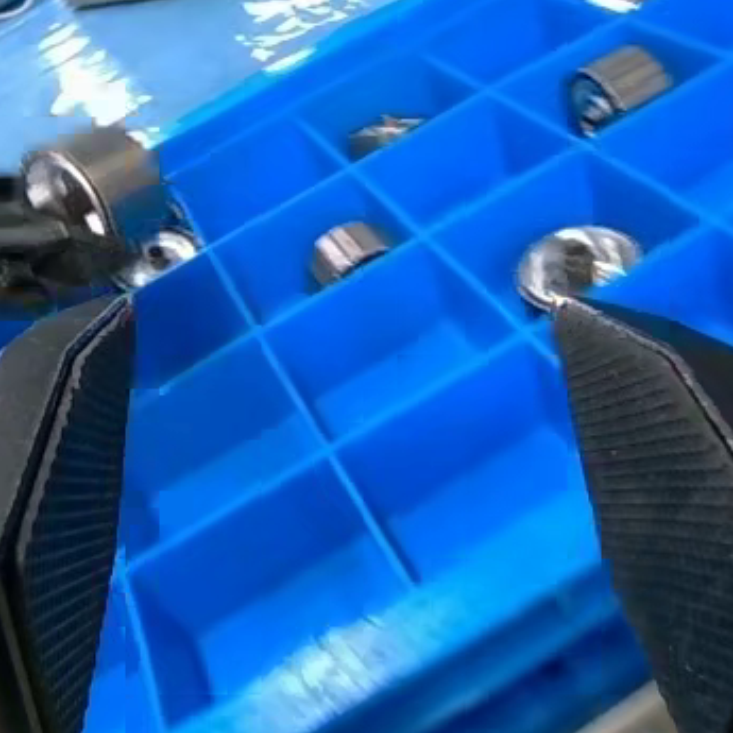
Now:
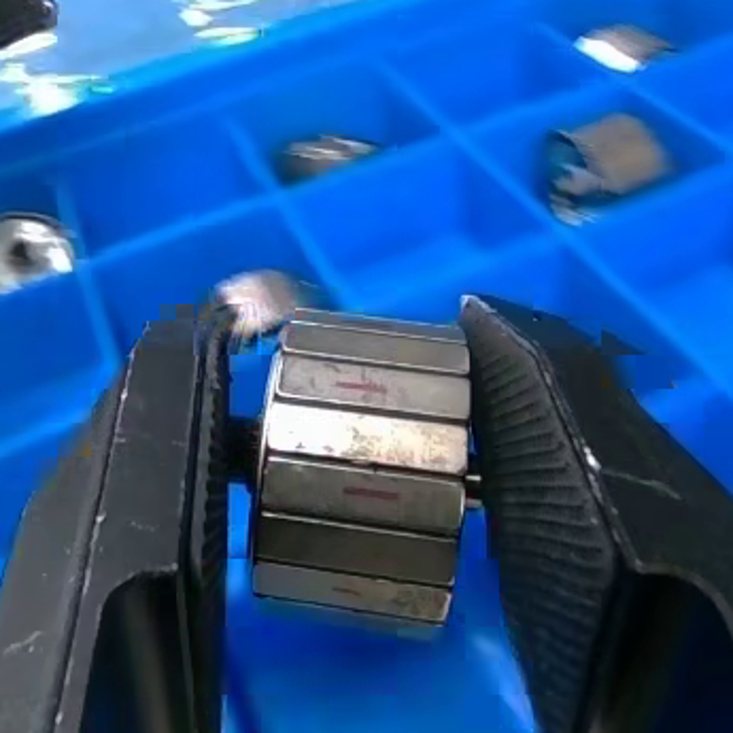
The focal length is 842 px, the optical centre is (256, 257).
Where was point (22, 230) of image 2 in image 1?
[157, 239]
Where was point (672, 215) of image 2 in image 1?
[676, 114]
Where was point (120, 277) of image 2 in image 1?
[237, 253]
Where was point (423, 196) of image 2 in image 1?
[471, 146]
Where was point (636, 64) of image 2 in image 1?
[634, 4]
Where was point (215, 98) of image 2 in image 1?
[288, 106]
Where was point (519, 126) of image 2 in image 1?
[540, 74]
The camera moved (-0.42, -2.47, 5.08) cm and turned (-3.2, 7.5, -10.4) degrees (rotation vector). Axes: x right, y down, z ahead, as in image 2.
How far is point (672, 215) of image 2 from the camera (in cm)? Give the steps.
Match in image 1: (676, 114)
Lens distortion: small
Corrected for the turn = (676, 114) rotated by (3.2, -7.5, 10.4) degrees = (571, 140)
Parallax in x = 571 − 672 = -101 px
Pixels from centre = 571 − 256 = 315 px
Depth = (focal length × move right − pixels from centre × move ahead) ÷ parallax = (842 × (-0.42) − 315 × 5.08) ÷ (-101) = (-353.64 − 1600.2) ÷ (-101) = -1953.84 ÷ (-101) = 19.3 cm
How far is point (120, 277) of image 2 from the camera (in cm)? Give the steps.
Match in image 1: (237, 253)
Lens distortion: small
Corrected for the turn = (237, 253) rotated by (3.2, -7.5, 10.4) degrees = (132, 192)
Parallax in y = 192 − 277 = -85 px
Pixels from centre = 192 − 257 = -65 px
Depth = (focal length × move down − pixels from centre × move ahead) ÷ parallax = (842 × (-2.47) − (-65) × 5.08) ÷ (-85) = (-2079.74 − (-330.2)) ÷ (-85) = -1749.54 ÷ (-85) = 20.6 cm
